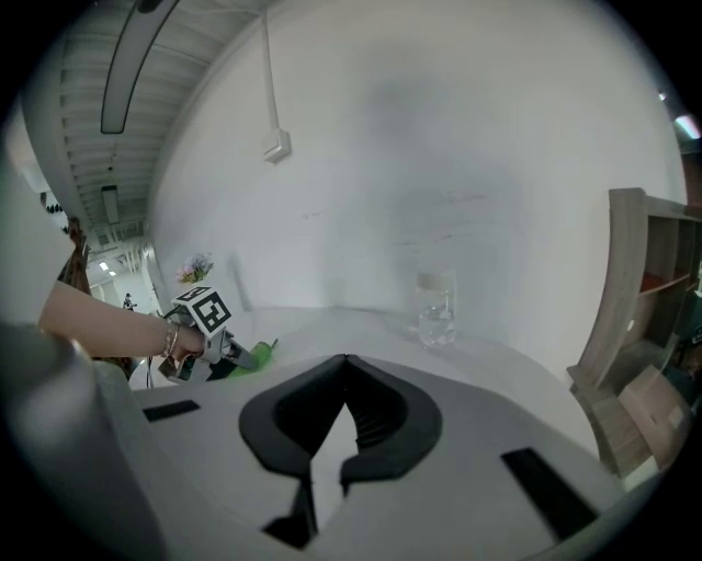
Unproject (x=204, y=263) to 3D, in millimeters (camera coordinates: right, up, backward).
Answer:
(-604, 46, -565)

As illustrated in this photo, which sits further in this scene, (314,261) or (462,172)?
(314,261)

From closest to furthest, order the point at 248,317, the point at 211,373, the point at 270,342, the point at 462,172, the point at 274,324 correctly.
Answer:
the point at 211,373 → the point at 462,172 → the point at 270,342 → the point at 274,324 → the point at 248,317

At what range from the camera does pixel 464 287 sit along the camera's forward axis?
379 millimetres

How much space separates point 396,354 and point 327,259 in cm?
33.8

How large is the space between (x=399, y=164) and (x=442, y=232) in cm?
19.9

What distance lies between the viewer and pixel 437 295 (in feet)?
0.803

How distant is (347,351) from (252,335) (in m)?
0.330

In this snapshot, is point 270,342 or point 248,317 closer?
point 270,342

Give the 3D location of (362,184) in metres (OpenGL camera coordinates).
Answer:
(0.036, 0.238, -0.406)

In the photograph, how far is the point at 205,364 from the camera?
20.0cm

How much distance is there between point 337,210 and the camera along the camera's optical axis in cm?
45.4

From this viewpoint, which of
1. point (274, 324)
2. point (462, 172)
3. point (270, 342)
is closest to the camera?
point (462, 172)

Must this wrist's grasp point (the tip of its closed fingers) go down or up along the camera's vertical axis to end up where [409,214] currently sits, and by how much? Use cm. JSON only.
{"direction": "up", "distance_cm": 20.4}

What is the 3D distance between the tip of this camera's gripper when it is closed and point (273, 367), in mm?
297

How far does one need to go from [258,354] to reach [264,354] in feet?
0.057

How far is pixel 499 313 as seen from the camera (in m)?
0.354

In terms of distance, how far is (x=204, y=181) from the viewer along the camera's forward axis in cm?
66.6

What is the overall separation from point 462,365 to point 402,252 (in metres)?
0.292

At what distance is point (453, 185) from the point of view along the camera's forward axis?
0.325 metres

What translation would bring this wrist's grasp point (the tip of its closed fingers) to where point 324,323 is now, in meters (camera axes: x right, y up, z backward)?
(-0.064, -0.089, -0.355)

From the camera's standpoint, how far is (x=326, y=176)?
0.434 meters

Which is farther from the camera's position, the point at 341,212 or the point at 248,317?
the point at 248,317

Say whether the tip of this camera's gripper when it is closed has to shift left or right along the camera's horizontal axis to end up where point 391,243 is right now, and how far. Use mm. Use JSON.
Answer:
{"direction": "right", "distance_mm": 119}

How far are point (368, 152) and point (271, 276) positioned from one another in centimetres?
55.5

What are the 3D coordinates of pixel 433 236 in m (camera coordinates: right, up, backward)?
(0.210, 0.095, -0.378)

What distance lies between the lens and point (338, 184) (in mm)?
429
